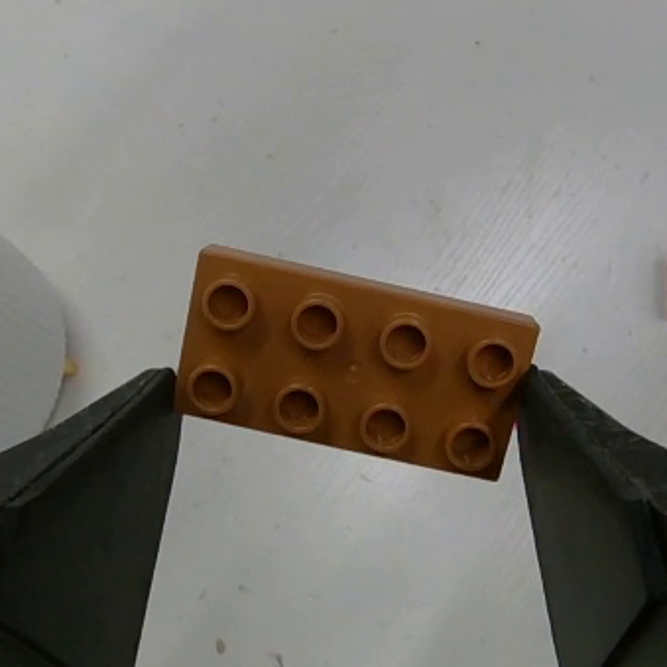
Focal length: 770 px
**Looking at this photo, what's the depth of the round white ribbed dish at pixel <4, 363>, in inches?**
Close to 12.6 inches.

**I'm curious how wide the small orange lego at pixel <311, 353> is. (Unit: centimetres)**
It measures about 3.1 centimetres.

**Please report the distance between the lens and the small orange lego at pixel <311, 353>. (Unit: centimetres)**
Its depth is about 14.0 centimetres.

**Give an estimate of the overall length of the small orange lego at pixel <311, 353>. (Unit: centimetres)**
It comes to about 6.2 centimetres.

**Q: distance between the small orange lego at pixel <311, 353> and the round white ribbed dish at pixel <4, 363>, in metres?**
About 0.229 metres apart.

